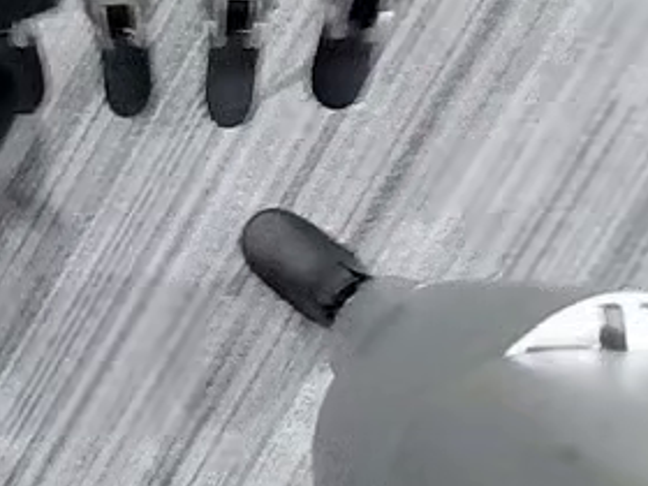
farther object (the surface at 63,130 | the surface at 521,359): the surface at 63,130
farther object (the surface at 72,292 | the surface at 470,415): the surface at 72,292
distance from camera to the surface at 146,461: 58.6 centimetres
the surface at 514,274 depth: 62.5 centimetres
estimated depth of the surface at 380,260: 61.6 centimetres
